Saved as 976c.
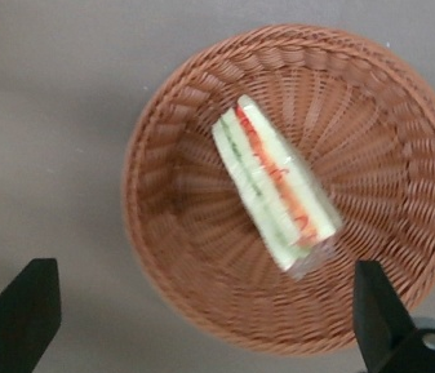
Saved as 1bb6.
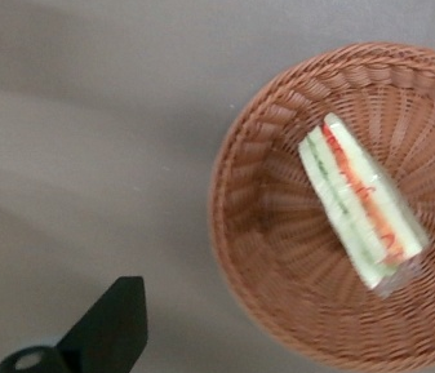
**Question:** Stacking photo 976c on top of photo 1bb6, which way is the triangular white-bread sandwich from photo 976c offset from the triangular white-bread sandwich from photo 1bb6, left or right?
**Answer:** left

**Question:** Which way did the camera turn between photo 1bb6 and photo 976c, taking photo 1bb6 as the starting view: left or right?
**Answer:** right

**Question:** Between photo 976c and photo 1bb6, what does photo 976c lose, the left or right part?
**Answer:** left

